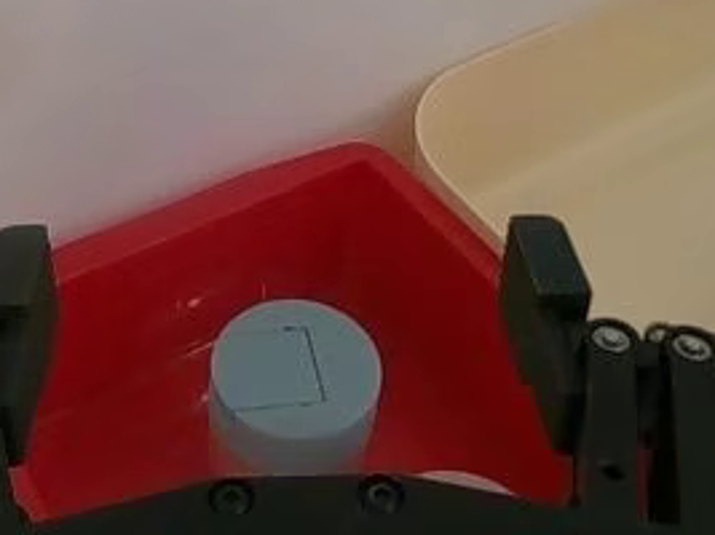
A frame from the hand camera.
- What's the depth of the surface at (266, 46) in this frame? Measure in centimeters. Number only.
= 36.7
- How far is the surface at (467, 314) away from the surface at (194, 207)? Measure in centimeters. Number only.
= 10.4
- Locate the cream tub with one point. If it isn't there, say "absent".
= (652, 113)
